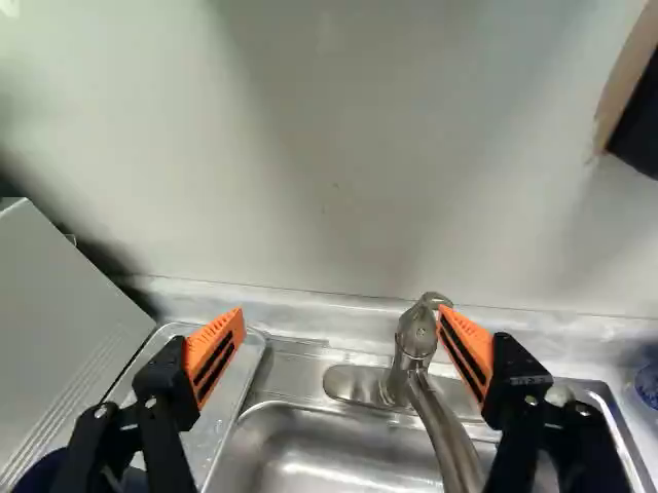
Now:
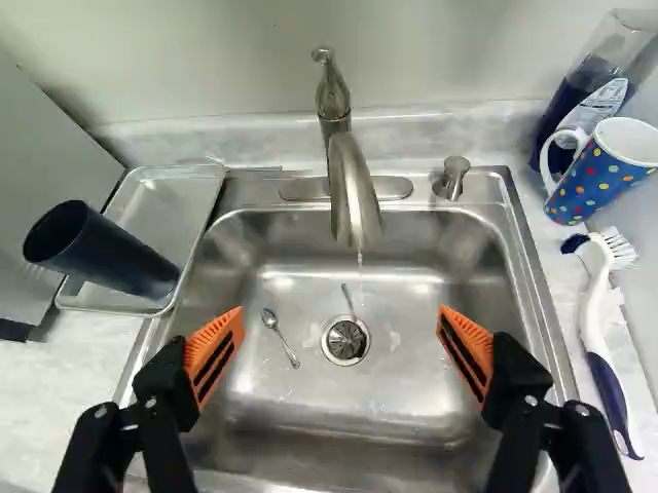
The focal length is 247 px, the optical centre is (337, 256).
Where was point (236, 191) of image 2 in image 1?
[276, 370]
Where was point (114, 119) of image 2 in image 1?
[161, 274]
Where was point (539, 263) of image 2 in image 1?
out of view
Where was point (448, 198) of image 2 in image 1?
hidden
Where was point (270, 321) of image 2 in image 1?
out of view
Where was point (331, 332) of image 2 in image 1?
out of view
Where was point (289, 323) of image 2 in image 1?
out of view
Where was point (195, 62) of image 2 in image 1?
[262, 250]
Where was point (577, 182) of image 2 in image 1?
out of view
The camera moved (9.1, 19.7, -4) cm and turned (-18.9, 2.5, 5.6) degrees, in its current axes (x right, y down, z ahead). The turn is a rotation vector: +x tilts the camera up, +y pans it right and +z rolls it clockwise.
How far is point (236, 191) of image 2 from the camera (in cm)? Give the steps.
Match in image 1: (276, 370)
Lens distortion: small
With the camera's turn undone = (276, 370) rotated by (18.9, -2.5, -5.6) degrees = (277, 287)
Shift in y = 287 - 191 = 96 px
Pixels from centre = 287 - 256 = 31 px
Depth = (focal length * move down - pixels from centre * move ahead) / shift = (247 * 19.7 - 31 * (-4)) / 96 = (4865.9 - (-124)) / 96 = 4989.9 / 96 = 52.0 cm
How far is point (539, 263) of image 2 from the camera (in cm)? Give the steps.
Match in image 1: out of view, so can't triangulate
Depth by eye: about 37.3 cm
